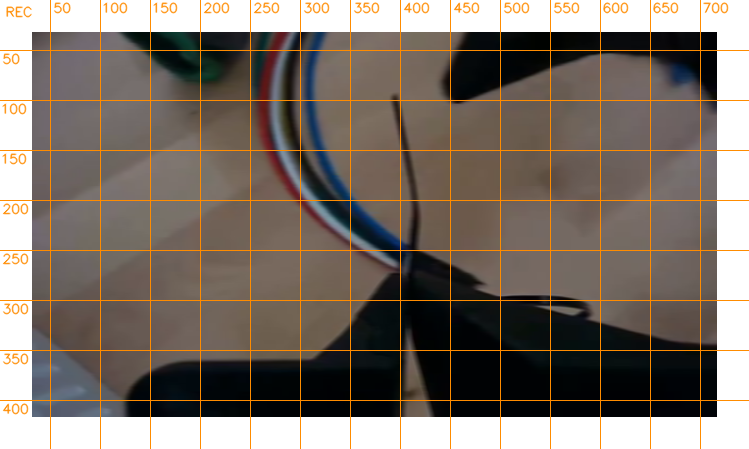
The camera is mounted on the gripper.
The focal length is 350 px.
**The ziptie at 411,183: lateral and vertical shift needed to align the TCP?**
Right: 0.4 inches, then up: 0.5 inches

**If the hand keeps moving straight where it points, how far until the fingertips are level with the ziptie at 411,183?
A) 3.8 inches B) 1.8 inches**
A

